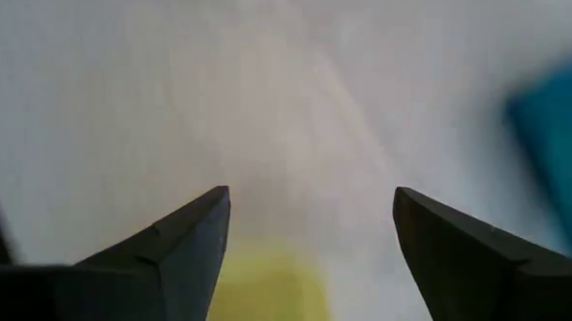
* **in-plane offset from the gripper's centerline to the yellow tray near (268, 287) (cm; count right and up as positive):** -2.2, -11.3
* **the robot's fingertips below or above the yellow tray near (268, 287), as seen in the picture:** above
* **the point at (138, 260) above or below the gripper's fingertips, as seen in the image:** below
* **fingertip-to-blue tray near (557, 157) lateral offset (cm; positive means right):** +17.9
